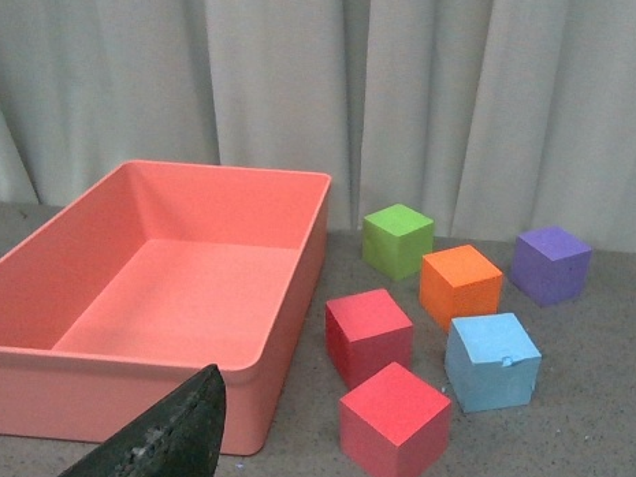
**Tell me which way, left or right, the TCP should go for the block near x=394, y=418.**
The block near x=394, y=418? left.

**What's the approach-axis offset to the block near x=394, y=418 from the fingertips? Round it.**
That'd be 21 cm.

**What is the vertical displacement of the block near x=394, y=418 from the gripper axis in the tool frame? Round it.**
It's 20 cm down.

